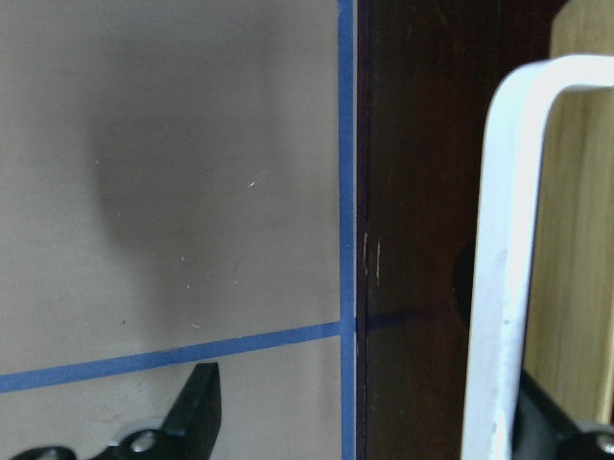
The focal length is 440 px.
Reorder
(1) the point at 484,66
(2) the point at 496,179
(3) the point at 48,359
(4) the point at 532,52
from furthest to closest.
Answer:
(3) the point at 48,359, (1) the point at 484,66, (4) the point at 532,52, (2) the point at 496,179

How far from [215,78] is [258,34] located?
35mm

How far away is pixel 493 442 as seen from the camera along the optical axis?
0.131m

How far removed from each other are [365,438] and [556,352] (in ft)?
0.644

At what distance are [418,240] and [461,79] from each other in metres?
0.087

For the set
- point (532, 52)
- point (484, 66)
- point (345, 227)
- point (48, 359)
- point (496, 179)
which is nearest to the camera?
point (496, 179)

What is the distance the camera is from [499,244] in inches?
4.94

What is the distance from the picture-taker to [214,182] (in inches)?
9.79

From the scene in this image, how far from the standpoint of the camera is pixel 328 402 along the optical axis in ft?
0.971

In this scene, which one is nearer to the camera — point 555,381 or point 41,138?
point 555,381

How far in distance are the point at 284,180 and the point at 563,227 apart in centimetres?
16.1

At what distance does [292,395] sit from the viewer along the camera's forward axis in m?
0.286

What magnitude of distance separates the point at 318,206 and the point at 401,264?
2.39 inches

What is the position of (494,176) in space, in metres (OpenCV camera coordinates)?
(0.053, -0.016, 0.127)

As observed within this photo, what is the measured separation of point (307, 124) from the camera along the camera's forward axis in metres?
0.262

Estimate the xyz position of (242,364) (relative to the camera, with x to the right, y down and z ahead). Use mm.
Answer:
(-41, 81, 271)

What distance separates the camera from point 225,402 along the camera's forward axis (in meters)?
0.271

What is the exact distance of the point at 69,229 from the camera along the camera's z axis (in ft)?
0.747

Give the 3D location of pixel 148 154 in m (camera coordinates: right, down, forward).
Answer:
(-0.085, -0.041, 0.235)

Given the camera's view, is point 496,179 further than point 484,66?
No

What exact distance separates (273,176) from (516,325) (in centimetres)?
16.6

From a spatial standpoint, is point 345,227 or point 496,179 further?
point 345,227

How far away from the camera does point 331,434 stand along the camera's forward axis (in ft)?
0.986
